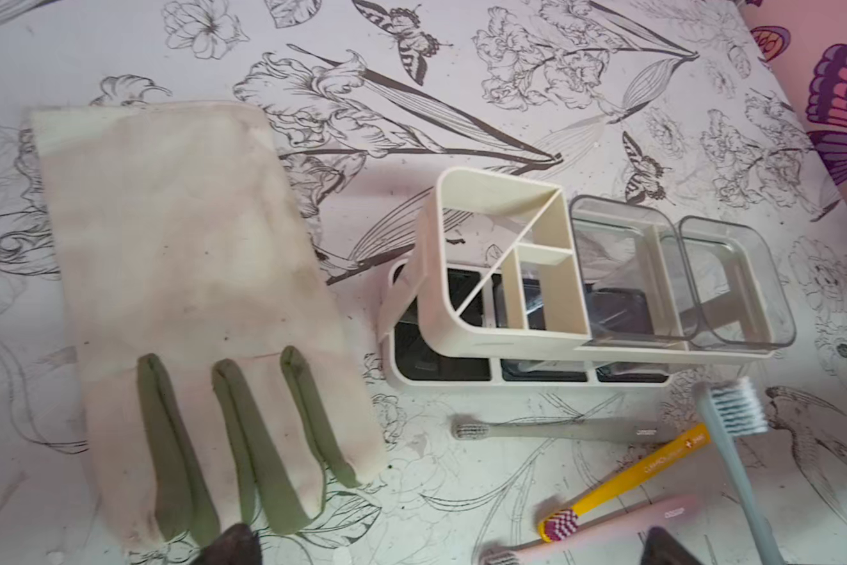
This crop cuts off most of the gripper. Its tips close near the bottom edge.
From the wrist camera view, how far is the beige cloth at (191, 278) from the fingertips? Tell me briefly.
About 21.8 centimetres straight-line.
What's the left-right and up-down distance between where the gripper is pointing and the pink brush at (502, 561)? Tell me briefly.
That's 3.1 centimetres right and 15.8 centimetres down.
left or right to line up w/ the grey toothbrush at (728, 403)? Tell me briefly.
Right, as far as I can tell.
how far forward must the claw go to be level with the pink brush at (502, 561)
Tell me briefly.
10.5 centimetres.
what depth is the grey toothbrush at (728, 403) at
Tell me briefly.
Maybe 13.9 centimetres.
